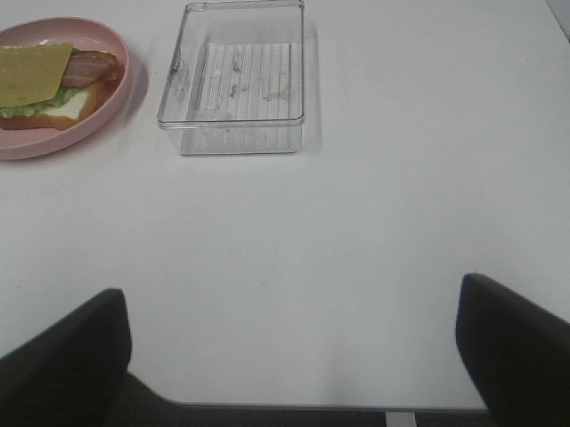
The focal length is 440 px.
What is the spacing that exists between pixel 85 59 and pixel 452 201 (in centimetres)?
39.3

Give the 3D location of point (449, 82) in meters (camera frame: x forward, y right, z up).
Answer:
(0.473, 0.174, 0.120)

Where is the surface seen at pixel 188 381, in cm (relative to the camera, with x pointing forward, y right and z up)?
(31.6, -6.8, -13.1)

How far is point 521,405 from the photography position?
93mm

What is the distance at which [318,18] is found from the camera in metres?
0.549

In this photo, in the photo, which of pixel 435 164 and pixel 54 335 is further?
pixel 435 164

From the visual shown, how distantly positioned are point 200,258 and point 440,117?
10.64 inches

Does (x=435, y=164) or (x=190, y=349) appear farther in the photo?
(x=435, y=164)

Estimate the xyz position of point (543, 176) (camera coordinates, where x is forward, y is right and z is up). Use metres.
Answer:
(0.399, 0.230, 0.017)

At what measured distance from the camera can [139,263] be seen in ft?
1.213

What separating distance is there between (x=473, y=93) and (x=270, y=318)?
31.1 centimetres

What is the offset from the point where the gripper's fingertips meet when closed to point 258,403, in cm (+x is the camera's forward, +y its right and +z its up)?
(18.5, -1.8, -11.0)

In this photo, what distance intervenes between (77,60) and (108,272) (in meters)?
0.238

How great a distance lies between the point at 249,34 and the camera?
1.737 ft

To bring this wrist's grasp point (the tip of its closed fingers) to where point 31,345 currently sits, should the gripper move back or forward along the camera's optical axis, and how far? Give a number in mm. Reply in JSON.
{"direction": "back", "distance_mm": 32}

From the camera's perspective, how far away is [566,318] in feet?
1.072

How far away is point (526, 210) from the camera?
380 millimetres

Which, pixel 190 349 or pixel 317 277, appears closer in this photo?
pixel 190 349

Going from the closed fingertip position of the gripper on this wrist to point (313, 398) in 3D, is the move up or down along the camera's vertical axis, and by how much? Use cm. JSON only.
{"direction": "down", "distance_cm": 10.6}

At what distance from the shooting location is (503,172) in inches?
15.89

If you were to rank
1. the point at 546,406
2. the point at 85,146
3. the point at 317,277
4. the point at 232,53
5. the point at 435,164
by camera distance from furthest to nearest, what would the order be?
the point at 232,53
the point at 85,146
the point at 435,164
the point at 317,277
the point at 546,406

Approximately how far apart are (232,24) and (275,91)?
0.376 ft

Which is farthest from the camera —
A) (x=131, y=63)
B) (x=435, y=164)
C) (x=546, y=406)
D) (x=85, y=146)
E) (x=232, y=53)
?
(x=232, y=53)

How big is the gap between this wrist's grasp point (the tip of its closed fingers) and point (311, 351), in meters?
0.219

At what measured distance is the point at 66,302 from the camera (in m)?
0.354

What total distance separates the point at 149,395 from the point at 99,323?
242 mm

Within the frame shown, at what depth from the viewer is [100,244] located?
0.383 meters
